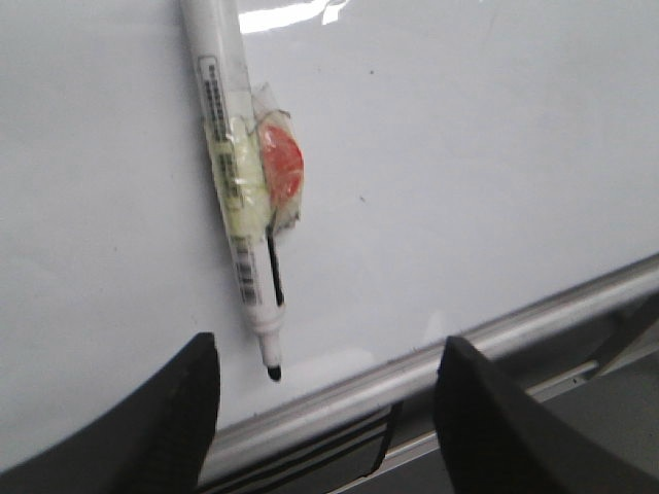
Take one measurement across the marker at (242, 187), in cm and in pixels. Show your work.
Physical size ≈ 1.5 cm
Endpoints: (217, 192), (266, 183)
Size in pixels = √((266 - 217)² + (192 - 183)²) = 50 px
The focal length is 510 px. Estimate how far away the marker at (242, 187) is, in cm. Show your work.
Depth = focal length × physical size / size in pixels = 510 × 1.5 / 50 = 15.3 cm
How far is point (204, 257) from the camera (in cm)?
18.2
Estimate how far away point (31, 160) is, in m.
0.156
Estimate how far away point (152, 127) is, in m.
0.164
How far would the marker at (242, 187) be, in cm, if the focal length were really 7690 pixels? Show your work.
Depth = focal length × physical size / size in pixels = 7690 × 1.5 / 50 = 230.7 cm
